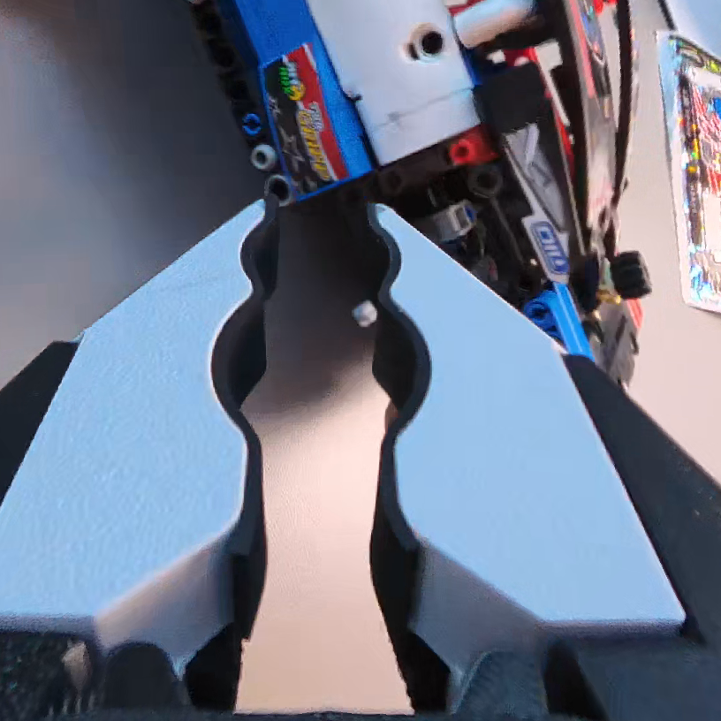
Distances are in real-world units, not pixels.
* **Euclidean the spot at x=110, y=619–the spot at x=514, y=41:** 13.5 cm
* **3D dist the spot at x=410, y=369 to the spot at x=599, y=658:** 4.4 cm
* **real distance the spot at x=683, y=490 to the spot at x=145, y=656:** 5.6 cm
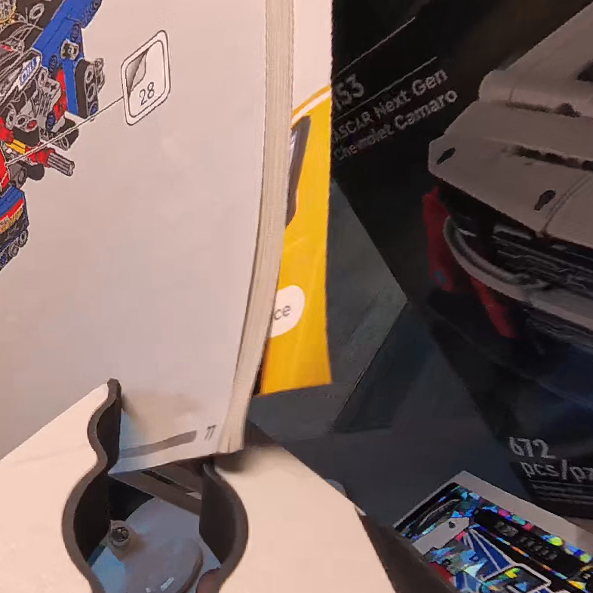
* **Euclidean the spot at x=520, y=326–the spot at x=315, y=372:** 12.0 cm
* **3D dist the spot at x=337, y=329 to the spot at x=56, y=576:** 227.7 cm
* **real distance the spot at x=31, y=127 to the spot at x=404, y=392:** 166.7 cm
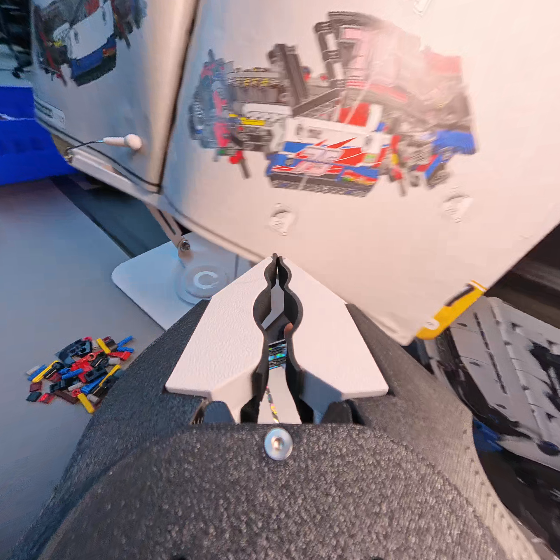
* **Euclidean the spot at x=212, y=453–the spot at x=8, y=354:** 32.9 cm
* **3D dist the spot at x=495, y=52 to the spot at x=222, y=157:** 14.5 cm
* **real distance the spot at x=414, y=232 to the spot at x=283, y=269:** 8.1 cm
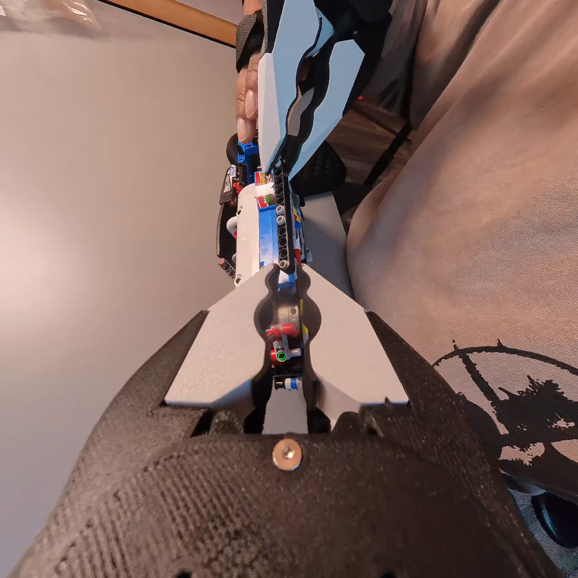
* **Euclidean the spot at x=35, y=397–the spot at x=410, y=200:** 36.5 cm
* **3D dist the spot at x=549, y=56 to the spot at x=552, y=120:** 6.1 cm
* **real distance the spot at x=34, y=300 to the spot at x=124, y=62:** 38.3 cm
